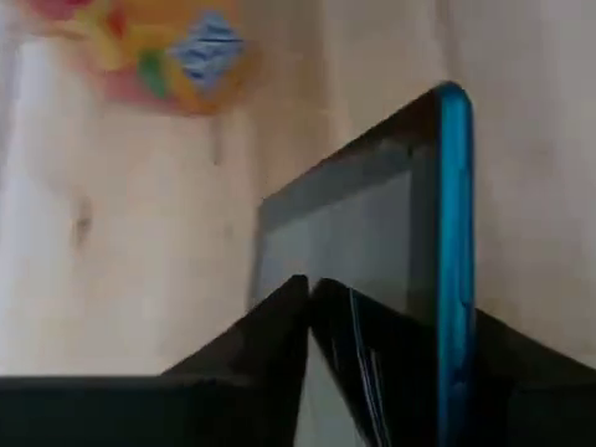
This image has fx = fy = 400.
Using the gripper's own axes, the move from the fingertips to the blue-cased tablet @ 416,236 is 0.2 inches right, 1.2 inches up and 1.3 inches back.
